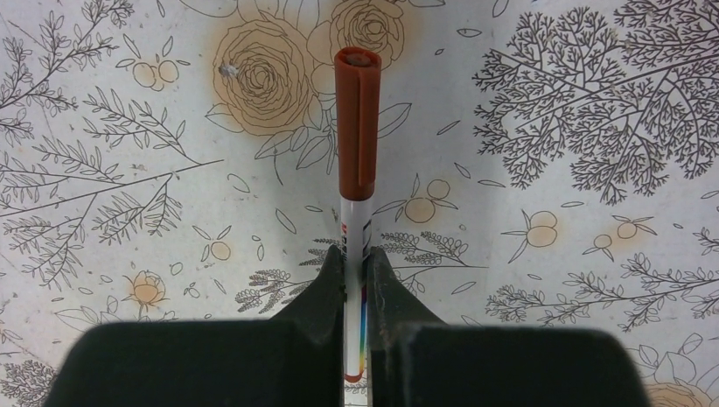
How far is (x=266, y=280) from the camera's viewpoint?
169 millimetres

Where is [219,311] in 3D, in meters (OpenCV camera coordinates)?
(-0.066, 0.051, 0.178)

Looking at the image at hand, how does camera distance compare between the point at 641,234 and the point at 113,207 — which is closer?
the point at 641,234

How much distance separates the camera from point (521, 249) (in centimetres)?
14.7

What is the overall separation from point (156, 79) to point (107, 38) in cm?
2.3

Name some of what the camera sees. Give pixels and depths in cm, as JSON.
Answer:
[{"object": "reddish-brown cap", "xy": [356, 126], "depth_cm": 10.0}]

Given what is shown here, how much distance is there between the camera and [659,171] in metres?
0.131

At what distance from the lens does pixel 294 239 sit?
0.527 ft

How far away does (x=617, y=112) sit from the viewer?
127 mm

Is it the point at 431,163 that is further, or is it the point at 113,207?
the point at 113,207

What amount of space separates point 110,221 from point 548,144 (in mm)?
187

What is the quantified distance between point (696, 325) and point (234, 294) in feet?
0.635

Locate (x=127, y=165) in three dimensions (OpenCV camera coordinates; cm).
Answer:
(-9.9, -1.6, 16.1)

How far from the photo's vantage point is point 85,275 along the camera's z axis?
18.3 cm

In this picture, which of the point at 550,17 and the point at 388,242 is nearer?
the point at 550,17

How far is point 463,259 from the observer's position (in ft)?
0.500

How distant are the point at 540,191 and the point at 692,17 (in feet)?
0.223

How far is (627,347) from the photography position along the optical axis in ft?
0.506
